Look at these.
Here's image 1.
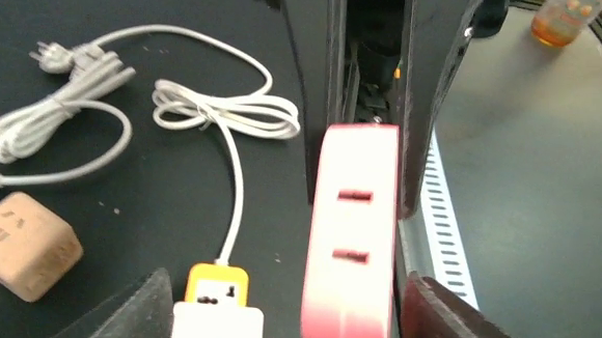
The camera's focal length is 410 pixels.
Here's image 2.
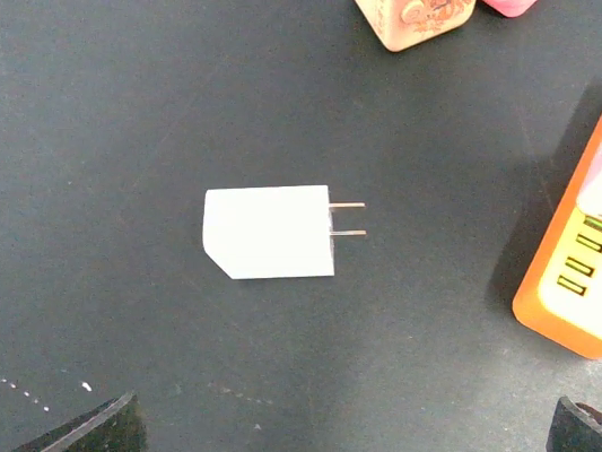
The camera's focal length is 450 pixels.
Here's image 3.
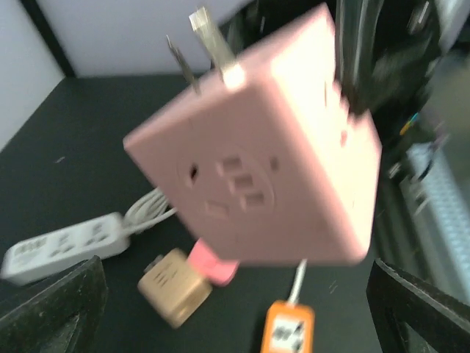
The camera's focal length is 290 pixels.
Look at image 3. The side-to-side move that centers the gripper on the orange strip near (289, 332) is 56 mm to the right.
